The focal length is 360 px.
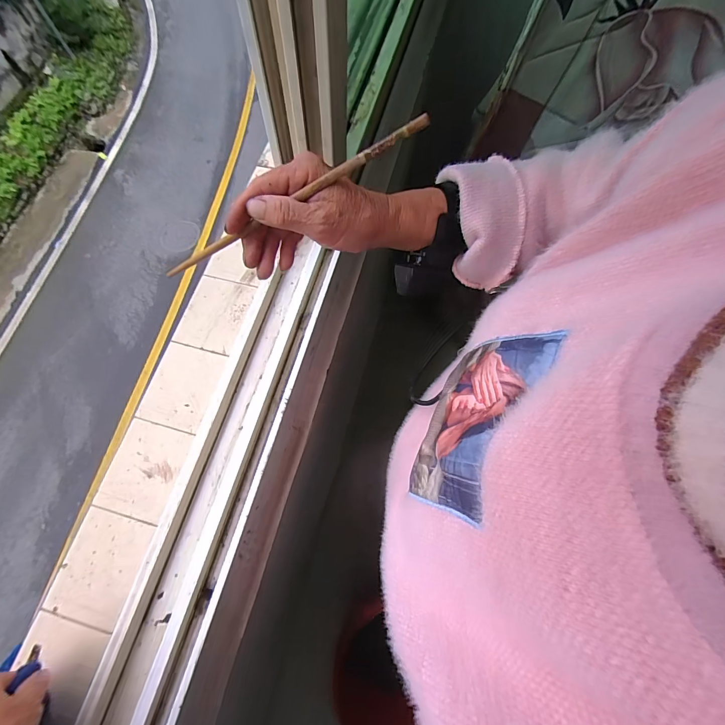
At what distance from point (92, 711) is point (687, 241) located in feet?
1.74

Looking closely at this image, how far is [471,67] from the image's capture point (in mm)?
735

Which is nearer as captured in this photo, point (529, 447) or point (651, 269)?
point (529, 447)

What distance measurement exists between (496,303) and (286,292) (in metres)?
0.27

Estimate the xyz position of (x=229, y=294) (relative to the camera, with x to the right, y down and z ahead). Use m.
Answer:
(-0.175, -0.089, 0.475)

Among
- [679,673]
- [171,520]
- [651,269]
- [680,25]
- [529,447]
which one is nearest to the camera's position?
[679,673]

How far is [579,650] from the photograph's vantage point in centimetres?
10.6

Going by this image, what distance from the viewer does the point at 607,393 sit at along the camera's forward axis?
125 mm

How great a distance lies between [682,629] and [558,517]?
3.9 centimetres

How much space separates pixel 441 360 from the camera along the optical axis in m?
1.27

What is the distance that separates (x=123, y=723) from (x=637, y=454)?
0.45 m

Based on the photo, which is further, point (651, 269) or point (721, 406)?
point (651, 269)

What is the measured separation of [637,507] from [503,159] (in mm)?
291

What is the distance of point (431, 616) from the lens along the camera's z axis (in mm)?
194

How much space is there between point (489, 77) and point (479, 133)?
0.440 feet

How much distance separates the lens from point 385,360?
1326 millimetres

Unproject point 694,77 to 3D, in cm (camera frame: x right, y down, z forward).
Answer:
(50.0, -43.0, 54.3)

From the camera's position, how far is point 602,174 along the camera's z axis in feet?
0.88

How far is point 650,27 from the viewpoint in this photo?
1.717 feet

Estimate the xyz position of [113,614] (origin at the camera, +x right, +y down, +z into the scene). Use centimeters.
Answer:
(-24.9, 25.2, 36.0)

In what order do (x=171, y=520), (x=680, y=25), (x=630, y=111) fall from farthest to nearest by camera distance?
(x=630, y=111), (x=680, y=25), (x=171, y=520)

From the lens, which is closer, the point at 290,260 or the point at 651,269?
the point at 651,269

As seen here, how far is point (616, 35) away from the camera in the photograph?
0.56 metres
